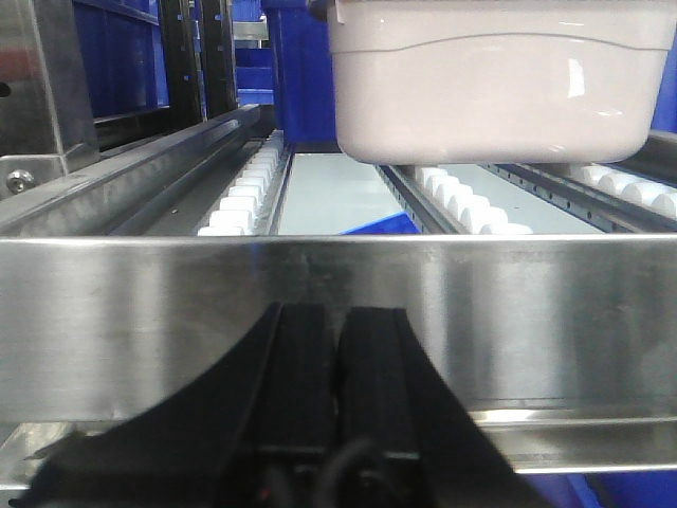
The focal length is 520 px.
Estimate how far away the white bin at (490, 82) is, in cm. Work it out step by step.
True span ≈ 26.6 cm
Edge pixels: (335, 82), (659, 82)
Span in the image = 659 - 335 = 324 px
Distance from the camera = focal length * true span / span in the image = 520 * 26.6 / 324 = 42.7 cm
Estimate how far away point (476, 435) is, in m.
0.073
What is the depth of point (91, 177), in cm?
31.6
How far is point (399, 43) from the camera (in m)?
0.407
